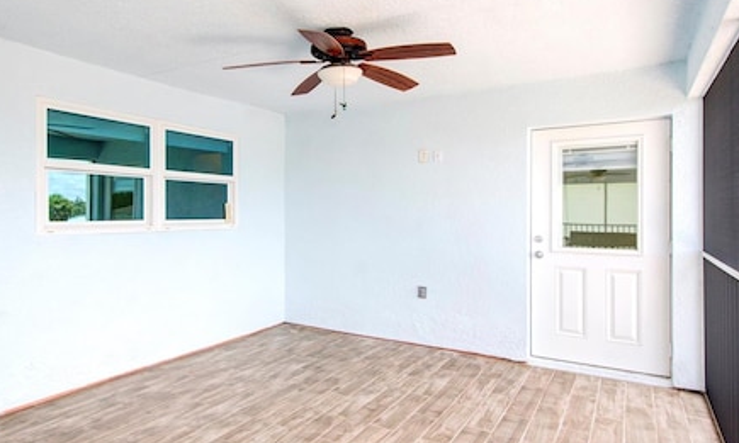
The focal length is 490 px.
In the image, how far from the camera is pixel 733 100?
271 centimetres

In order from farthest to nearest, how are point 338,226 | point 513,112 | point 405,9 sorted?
point 338,226 → point 513,112 → point 405,9

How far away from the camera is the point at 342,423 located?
3.17 metres

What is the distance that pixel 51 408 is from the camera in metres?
3.14

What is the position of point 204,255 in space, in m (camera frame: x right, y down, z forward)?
(-1.61, 0.33, 4.60)

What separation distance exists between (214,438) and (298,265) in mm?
2885

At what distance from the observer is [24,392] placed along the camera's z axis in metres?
3.11

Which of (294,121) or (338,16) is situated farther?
(294,121)

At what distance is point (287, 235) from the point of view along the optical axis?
5.68m

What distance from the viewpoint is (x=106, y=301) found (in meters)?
3.67

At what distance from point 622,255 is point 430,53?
2.60 m

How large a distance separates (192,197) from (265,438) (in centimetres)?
246

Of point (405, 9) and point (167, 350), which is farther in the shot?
point (167, 350)

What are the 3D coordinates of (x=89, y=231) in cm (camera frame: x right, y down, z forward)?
(-216, 8, 351)

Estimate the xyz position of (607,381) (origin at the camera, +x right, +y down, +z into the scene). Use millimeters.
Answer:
(1817, 1234, 4211)

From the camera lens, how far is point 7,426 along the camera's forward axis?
9.31 ft

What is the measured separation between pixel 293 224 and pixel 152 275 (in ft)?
6.31

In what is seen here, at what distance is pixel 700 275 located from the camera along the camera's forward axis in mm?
3968

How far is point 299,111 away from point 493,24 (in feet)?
9.31

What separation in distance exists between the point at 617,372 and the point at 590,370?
19 cm

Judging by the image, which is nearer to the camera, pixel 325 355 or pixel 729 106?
pixel 729 106

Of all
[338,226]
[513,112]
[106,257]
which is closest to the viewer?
[106,257]

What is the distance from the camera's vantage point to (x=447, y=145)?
4.80 metres
